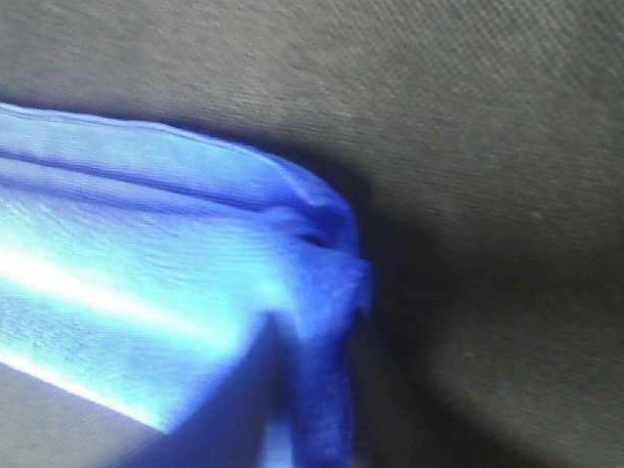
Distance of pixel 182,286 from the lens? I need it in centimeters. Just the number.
13.1
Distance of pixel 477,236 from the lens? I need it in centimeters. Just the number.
12.5
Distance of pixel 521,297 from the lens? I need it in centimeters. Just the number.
12.3
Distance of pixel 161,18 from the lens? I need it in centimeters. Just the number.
15.0
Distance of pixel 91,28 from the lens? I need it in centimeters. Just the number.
16.0
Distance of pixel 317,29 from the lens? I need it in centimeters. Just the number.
13.2
